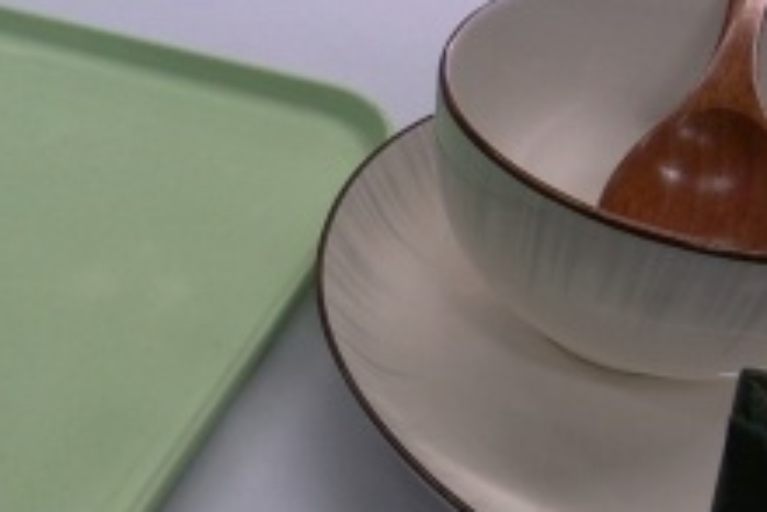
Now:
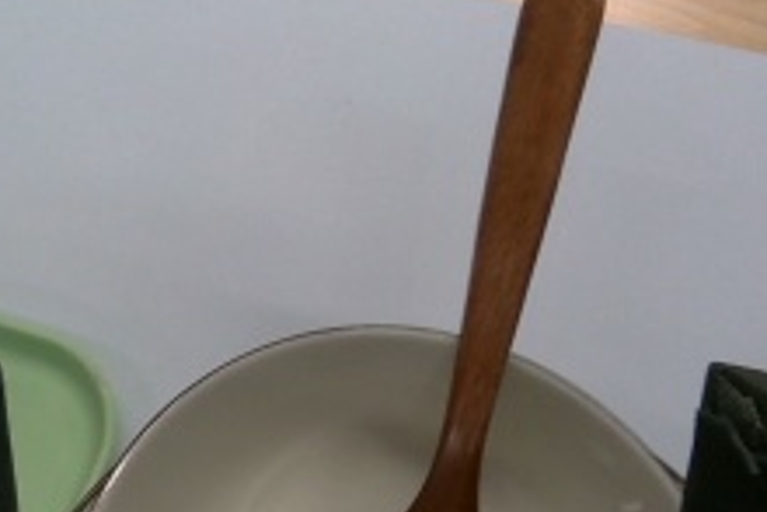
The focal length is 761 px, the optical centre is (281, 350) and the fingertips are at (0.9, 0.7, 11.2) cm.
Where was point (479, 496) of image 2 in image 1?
[753, 66]
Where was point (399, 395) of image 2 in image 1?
[668, 40]
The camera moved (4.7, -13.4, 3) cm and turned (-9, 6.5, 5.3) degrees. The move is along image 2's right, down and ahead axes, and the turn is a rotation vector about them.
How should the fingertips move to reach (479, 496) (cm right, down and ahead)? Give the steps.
In image 1: (753, 66)
Lens distortion: small
Without the rotation = (753, 66) rotated by (9, -6.5, -5.3) degrees = (638, -97)
Disparity in y = -97 - 496 = -593 px
Pixels from centre = -97 - 350 = -447 px
Depth = (focal length * move down - pixels from centre * move ahead) / disparity = (761 * (-13.4) - (-447) * 3) / (-593) = (-10197.4 - (-1341)) / (-593) = -8856.4 / (-593) = 14.9 cm
Right of the camera = (x - centre x) * depth / focal length = (479 - 281) * 14.9 / 761 = 3.9 cm
Down from the camera = (y - centre y) * depth / focal length = (496 - 350) * 14.9 / 761 = 2.9 cm
From the fingertips = (right, down, depth) - fingertips = (3.9, 2.9, 14.9) - (0.9, 0.7, 11.2) = (3.0, 2.2, 3.7) cm
Between the fingers? no
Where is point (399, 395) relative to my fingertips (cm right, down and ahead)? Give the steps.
In image 1: (668, 40)
Lens distortion: small
Without the rotation = (668, 40) rotated by (9, -6.5, -5.3) degrees = (555, -123)
Disparity in y = -123 - 395 = -518 px
Pixels from centre = -123 - 350 = -473 px
Depth = (focal length * move down - pixels from centre * move ahead) / disparity = (761 * (-13.4) - (-473) * 3) / (-518) = (-10197.4 - (-1419)) / (-518) = -8778.4 / (-518) = 16.9 cm
Right of the camera = (x - centre x) * depth / focal length = (399 - 281) * 16.9 / 761 = 2.6 cm
Down from the camera = (y - centre y) * depth / focal length = (395 - 350) * 16.9 / 761 = 1.0 cm
From the fingertips = (right, down, depth) - fingertips = (2.6, 1.0, 16.9) - (0.9, 0.7, 11.2) = (1.7, 0.3, 5.7) cm
Between the fingers? no
